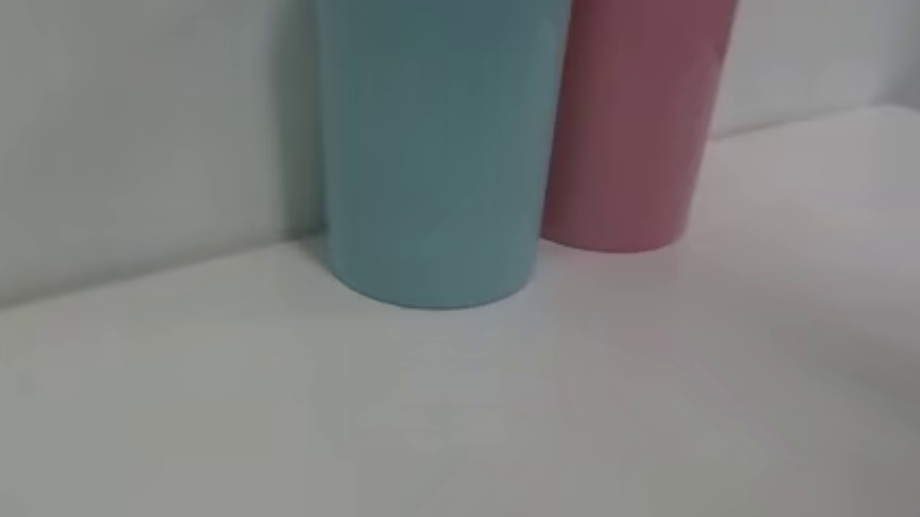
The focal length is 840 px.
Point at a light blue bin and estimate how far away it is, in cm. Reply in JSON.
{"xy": [439, 73], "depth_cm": 47.5}
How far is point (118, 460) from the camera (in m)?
0.413
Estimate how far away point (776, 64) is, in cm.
90.7
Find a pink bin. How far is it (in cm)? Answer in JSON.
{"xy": [650, 30], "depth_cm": 55.9}
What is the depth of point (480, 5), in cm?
45.6
